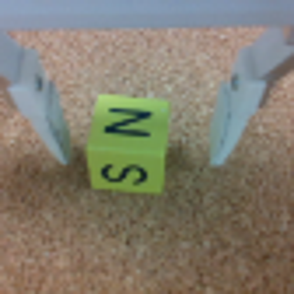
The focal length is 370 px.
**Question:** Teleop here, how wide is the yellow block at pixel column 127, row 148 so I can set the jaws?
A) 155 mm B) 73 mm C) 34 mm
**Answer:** C) 34 mm

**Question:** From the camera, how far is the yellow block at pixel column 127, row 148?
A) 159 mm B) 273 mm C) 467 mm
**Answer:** A) 159 mm

